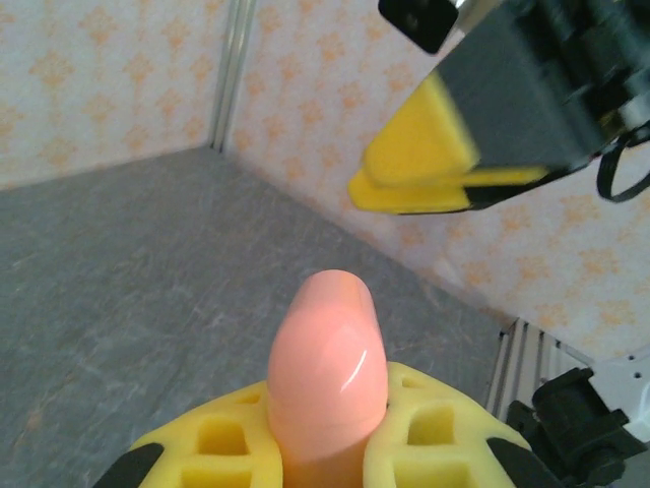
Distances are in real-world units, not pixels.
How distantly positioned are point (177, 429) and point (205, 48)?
83.2cm

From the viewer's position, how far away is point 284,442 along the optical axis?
0.063m

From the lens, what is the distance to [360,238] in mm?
834

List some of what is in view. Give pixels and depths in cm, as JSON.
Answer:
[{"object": "coral-pink charging case", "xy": [326, 371], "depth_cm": 6.3}]

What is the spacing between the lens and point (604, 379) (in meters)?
0.379

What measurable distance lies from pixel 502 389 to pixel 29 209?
70.7 cm

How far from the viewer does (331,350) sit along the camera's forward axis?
0.065m

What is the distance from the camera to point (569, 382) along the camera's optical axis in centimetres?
39.9

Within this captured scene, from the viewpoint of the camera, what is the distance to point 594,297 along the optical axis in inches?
25.62

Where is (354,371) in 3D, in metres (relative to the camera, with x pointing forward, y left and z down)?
(0.063, -0.006, 0.020)

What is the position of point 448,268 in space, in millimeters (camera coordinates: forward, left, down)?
(761, -245, 46)

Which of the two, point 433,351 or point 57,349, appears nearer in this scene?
point 57,349

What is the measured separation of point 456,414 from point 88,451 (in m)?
0.383

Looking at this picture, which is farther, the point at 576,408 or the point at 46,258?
the point at 46,258

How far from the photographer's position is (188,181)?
0.740m

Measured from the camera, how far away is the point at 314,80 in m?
0.759

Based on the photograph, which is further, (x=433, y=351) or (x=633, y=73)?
(x=433, y=351)

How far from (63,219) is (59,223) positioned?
10 mm
